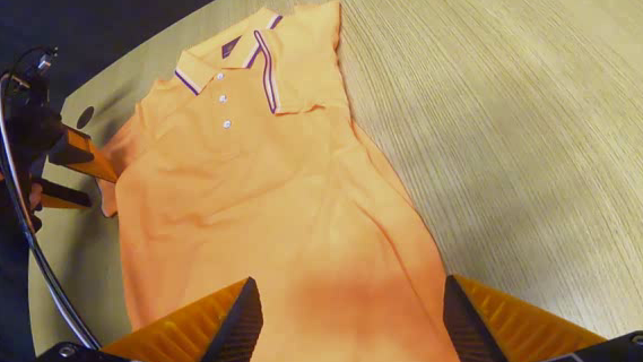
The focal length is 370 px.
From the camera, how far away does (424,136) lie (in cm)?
29.4

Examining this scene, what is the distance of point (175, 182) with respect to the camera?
381mm

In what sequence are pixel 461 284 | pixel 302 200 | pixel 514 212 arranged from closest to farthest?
pixel 461 284, pixel 514 212, pixel 302 200

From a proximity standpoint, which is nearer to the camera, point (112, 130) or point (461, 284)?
point (461, 284)

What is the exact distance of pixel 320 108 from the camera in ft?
1.12

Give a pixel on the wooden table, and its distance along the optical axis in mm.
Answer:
(578, 92), 244 mm

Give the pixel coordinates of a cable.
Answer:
(48, 274)

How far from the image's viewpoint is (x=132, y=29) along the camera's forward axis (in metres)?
0.59

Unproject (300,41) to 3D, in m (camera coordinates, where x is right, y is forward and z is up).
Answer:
(-0.027, 0.396, 0.185)

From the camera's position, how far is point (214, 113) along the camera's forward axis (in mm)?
416

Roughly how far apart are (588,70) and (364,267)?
0.27m

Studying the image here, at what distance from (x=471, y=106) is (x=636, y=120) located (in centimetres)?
15.1

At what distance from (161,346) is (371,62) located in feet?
1.12

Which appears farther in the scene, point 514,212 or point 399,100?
point 399,100

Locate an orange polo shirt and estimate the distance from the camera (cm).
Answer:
[283,229], 30.5 cm

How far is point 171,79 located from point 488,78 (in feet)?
1.49

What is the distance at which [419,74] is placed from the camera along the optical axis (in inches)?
12.72

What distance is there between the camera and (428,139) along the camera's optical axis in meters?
0.29

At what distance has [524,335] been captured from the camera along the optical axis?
9.4 cm

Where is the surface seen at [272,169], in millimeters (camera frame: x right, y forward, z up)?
(-45, 337, 12)
